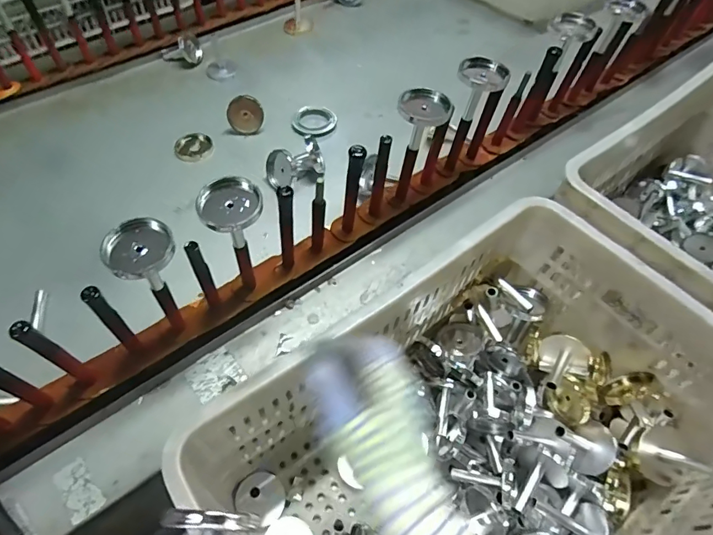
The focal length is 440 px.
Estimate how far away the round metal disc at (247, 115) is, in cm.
82.9
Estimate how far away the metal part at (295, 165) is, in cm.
73.4
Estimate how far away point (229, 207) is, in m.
0.448
